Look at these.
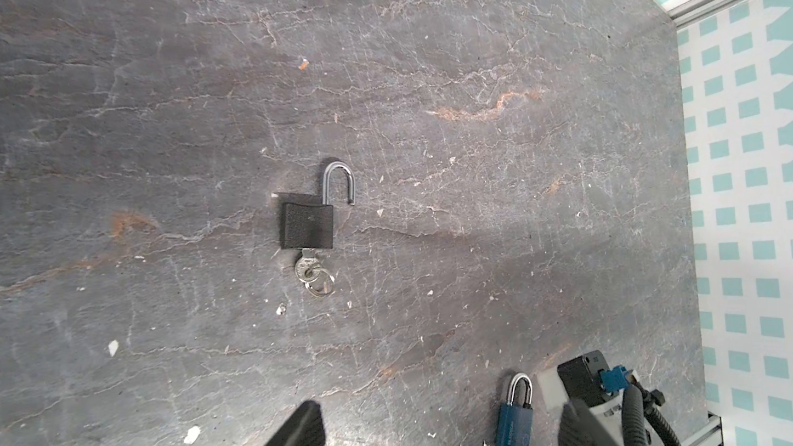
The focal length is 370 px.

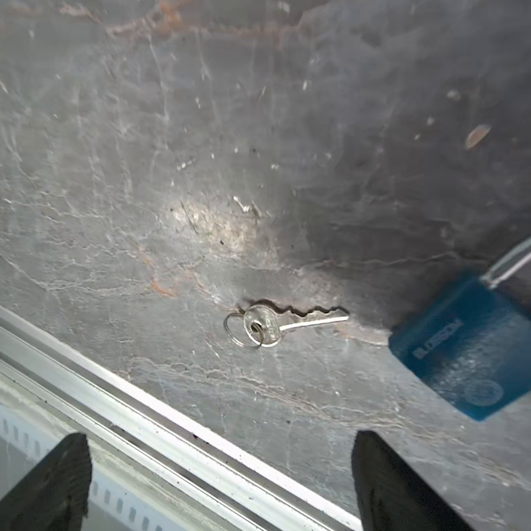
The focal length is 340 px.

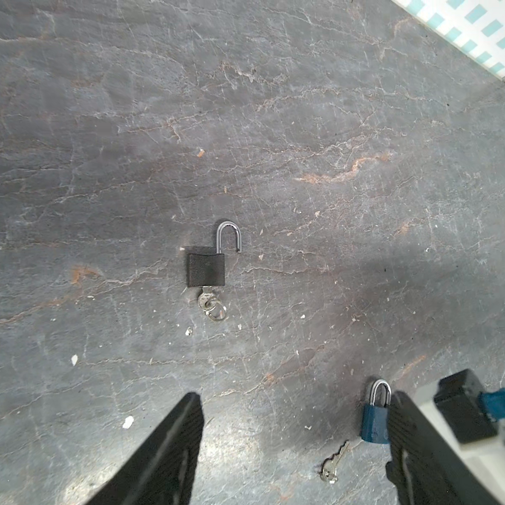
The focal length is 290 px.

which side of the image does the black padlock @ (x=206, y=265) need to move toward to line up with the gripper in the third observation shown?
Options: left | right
right
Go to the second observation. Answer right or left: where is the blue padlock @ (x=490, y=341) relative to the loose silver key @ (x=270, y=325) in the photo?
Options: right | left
right
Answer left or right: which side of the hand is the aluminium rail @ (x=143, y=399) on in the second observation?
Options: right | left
left
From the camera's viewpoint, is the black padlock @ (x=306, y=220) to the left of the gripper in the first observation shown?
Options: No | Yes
Yes
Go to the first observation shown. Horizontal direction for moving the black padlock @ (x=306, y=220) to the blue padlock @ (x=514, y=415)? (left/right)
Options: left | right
right
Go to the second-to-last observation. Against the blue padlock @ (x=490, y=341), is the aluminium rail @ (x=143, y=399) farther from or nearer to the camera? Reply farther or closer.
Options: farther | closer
farther
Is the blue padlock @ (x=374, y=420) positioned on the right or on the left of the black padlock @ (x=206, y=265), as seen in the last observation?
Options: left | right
right
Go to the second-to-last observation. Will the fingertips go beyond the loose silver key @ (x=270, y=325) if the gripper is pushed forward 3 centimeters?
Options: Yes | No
No
